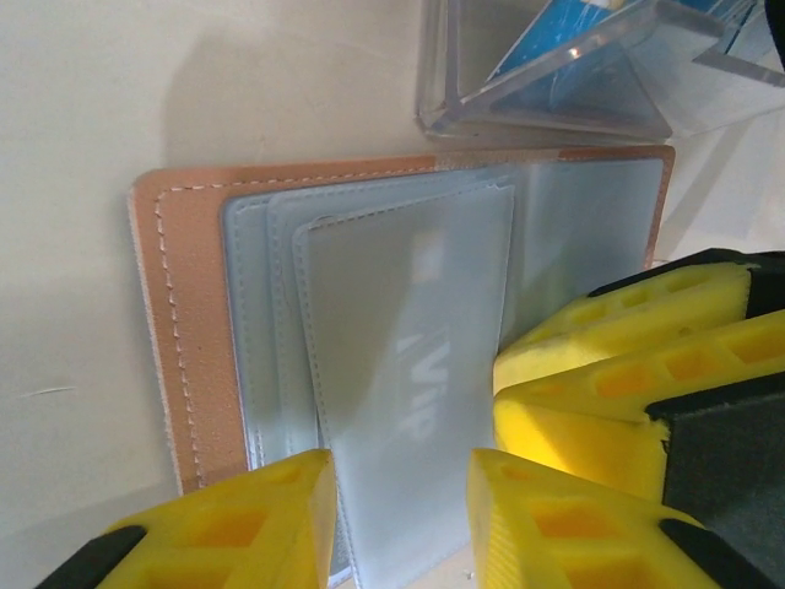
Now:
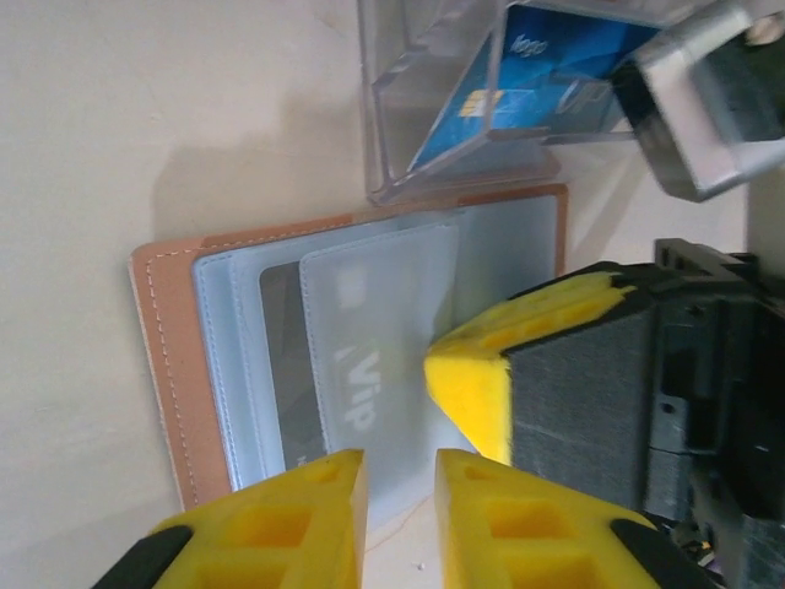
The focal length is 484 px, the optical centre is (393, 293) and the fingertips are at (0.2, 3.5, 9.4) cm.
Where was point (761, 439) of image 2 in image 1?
out of view
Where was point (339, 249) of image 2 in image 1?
[409, 204]
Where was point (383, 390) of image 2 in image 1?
[450, 393]
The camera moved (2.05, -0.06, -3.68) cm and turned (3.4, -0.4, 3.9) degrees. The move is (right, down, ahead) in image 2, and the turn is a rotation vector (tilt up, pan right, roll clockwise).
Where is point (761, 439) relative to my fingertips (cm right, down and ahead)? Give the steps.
In image 1: out of view, so can't triangulate
Depth: about 10.5 cm
Right of the camera = (x - centre x) * depth / focal length = (761 - 393) * 10.5 / 484 = 8.0 cm
Down from the camera = (y - centre y) * depth / focal length = (439 - 293) * 10.5 / 484 = 3.2 cm
Offset = (right, down, depth) - fingertips = (8.0, 3.2, 10.5) - (0.2, 3.5, 9.4) = (7.8, -0.3, 1.1) cm
Between the fingers? no
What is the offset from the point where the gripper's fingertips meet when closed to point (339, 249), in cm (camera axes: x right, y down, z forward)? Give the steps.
In image 1: (409, 204)
Lens distortion: small
Without the rotation = (409, 204) rotated by (-3.4, 0.4, -3.9) degrees = (407, 232)
Parallax in x = 407 - 339 = 68 px
Pixels from centre = 407 - 393 = 14 px
Depth = (focal length * move right - pixels from centre * move ahead) / parallax = (484 * 2.05 - 14 * (-3.68)) / 68 = (992.2 - (-51.52)) / 68 = 1043.72 / 68 = 15.3 cm
Right of the camera = (x - centre x) * depth / focal length = (339 - 393) * 15.3 / 484 = -1.7 cm
Down from the camera = (y - centre y) * depth / focal length = (249 - 293) * 15.3 / 484 = -1.4 cm
Offset = (right, down, depth) - fingertips = (-1.7, -1.4, 15.3) - (0.2, 3.5, 9.4) = (-1.9, -4.9, 5.9) cm
Between the fingers? no
